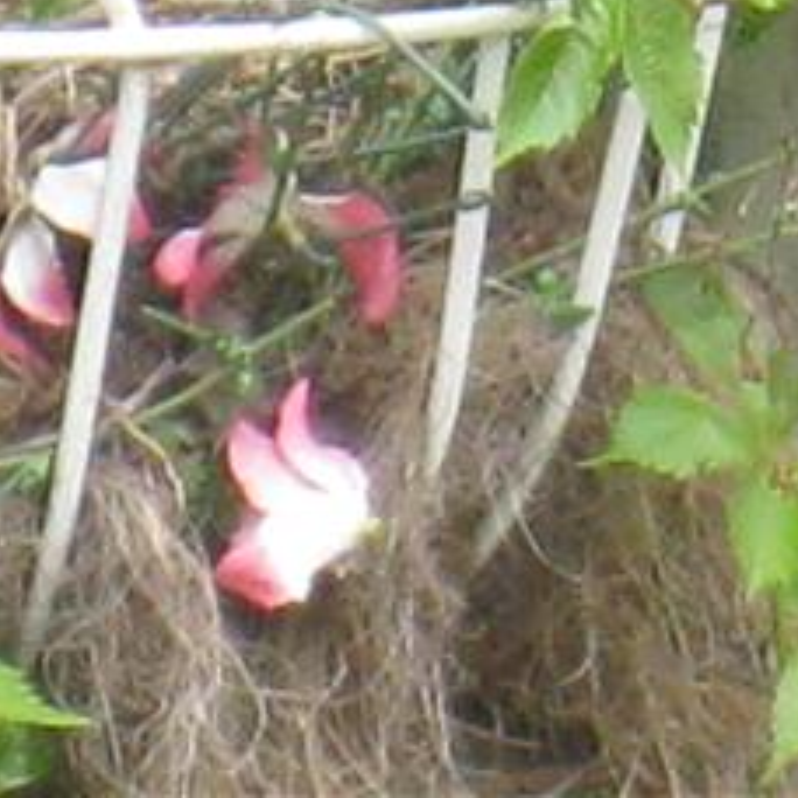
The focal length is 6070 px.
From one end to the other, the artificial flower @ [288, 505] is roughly 0.06 metres.
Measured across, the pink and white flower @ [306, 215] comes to 0.06 metres.
